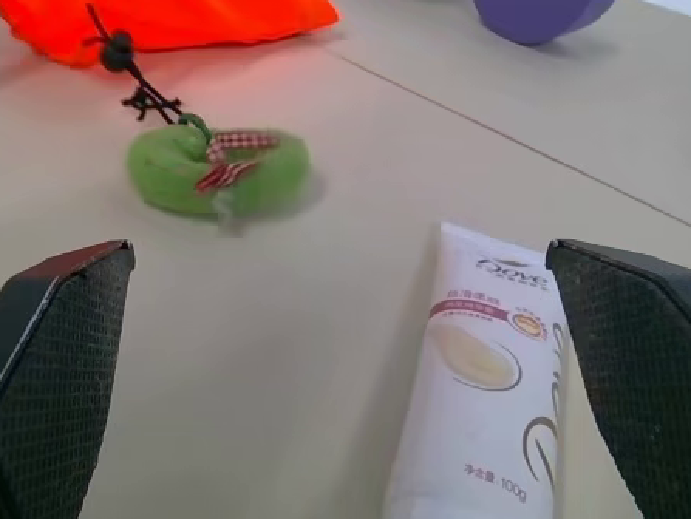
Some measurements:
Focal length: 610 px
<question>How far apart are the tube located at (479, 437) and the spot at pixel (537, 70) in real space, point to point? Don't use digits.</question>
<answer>thirty-two centimetres</answer>
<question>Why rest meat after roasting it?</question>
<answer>Resting helps the meat keep its juices when it is cut.</answer>
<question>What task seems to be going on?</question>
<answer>Picking up a white tube</answer>
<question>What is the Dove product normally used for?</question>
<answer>Personal care</answer>
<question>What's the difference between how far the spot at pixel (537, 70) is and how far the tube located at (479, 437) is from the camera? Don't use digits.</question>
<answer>twenty-five centimetres</answer>
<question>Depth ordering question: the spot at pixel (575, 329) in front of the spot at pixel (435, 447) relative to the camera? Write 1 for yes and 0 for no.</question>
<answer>1</answer>
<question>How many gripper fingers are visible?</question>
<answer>Two</answer>
